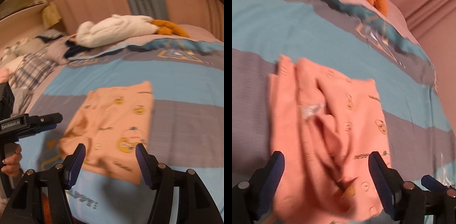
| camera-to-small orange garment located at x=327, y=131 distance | 18.0 centimeters |
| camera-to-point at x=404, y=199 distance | 6.9 centimeters |
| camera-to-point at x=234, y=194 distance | 5.7 centimeters |
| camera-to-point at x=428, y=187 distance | 18.7 centimeters |
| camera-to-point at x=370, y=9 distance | 51.2 centimeters |
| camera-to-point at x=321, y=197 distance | 13.9 centimeters |
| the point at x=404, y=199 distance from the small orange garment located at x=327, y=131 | 12.4 centimeters |
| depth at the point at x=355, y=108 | 23.2 centimeters |
